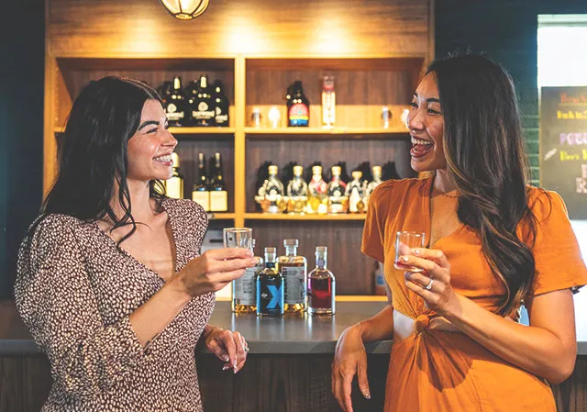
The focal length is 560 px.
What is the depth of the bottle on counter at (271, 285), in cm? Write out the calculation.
Edge pixels: (269, 247), (270, 316)
True span ≈ 22.0 cm
Span in the image = √((270 − 269)² + (316 − 247)²) = 69 px
Depth = focal length × true span / span in the image = 560 × 22.0 / 69 = 178.6 cm
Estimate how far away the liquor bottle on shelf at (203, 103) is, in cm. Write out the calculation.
Edge pixels: (200, 75), (207, 126)
True span ≈ 29.4 cm
Span in the image = √((207 − 200)² + (126 − 75)²) = 51 px
Depth = focal length × true span / span in the image = 560 × 29.4 / 51 = 322.8 cm
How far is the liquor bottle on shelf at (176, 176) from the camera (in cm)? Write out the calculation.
Edge pixels: (174, 152), (174, 198)
True span ≈ 26.1 cm
Span in the image = 198 − 152 = 46 px
Depth = focal length × true span / span in the image = 560 × 26.1 / 46 = 317.7 cm
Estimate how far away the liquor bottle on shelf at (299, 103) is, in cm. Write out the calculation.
Edge pixels: (296, 80), (298, 127)
True span ≈ 26.9 cm
Span in the image = √((298 − 296)² + (127 − 80)²) = 47 px
Depth = focal length × true span / span in the image = 560 × 26.9 / 47 = 320.5 cm
